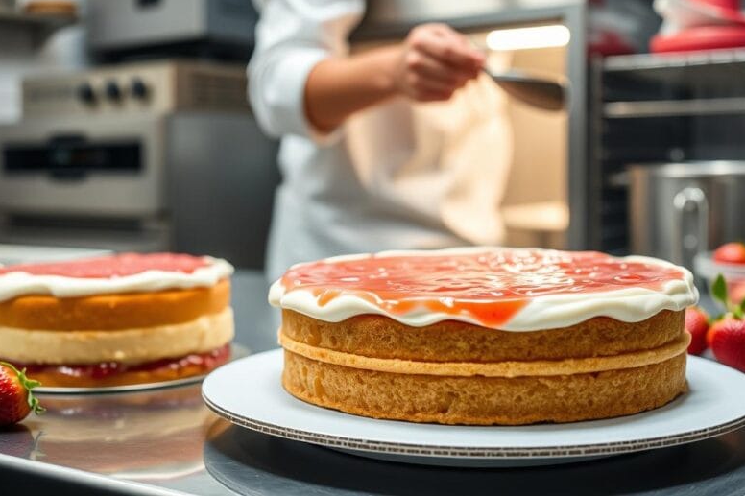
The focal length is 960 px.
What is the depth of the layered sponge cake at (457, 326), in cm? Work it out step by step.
Opposite edges: (278, 336), (690, 336)
Real span ≈ 27.2 cm
Span in pixels = 690 − 278 = 412 px
Depth = focal length × real span ÷ span in pixels = 960 × 27.2 ÷ 412 = 63.4 cm
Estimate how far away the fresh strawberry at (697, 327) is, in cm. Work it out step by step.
Opposite edges: (696, 306), (696, 355)
Real span ≈ 4.6 cm
Span in pixels = 355 − 306 = 49 px
Depth = focal length × real span ÷ span in pixels = 960 × 4.6 ÷ 49 = 90.1 cm
